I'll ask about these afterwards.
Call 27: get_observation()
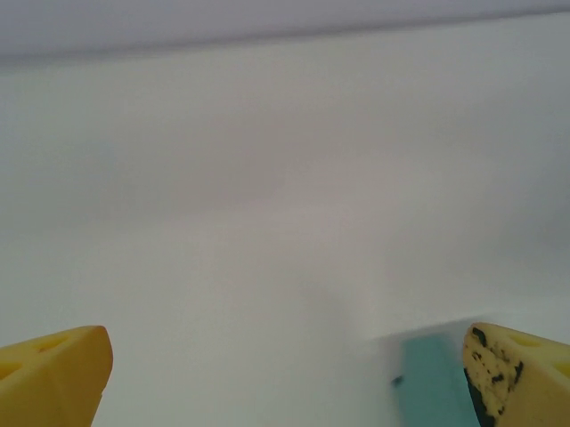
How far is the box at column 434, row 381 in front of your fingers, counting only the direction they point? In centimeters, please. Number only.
13.6
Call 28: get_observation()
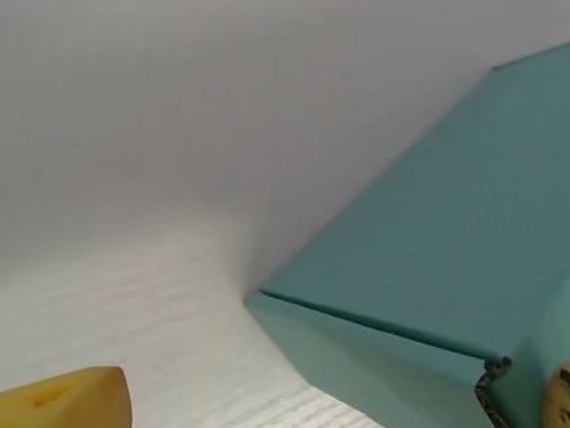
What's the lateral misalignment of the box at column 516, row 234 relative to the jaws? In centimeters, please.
right 3.6
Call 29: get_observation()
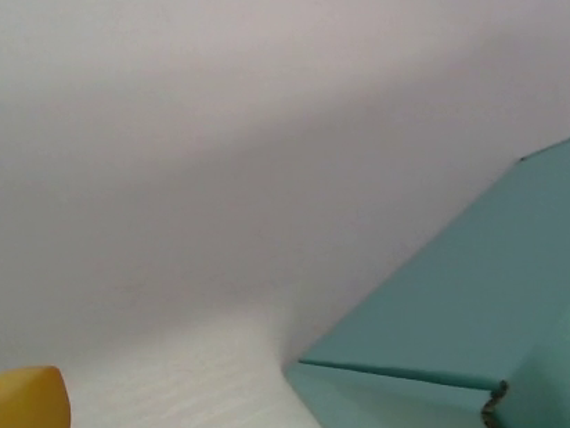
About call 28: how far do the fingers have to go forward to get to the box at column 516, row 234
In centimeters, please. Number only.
3.0
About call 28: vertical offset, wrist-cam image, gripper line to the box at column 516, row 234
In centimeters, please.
up 1.4
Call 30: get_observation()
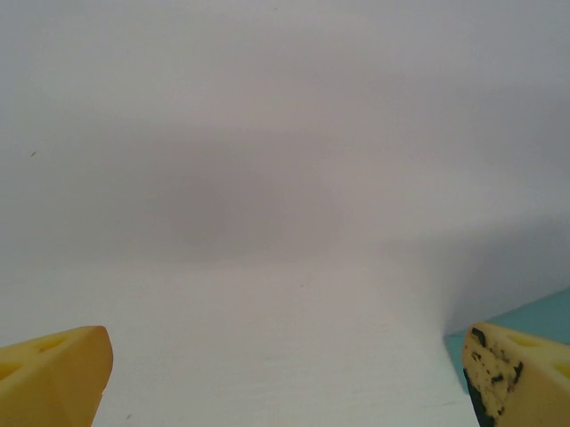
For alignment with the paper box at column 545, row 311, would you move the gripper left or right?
right
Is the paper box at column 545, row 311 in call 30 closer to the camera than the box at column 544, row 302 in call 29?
No.
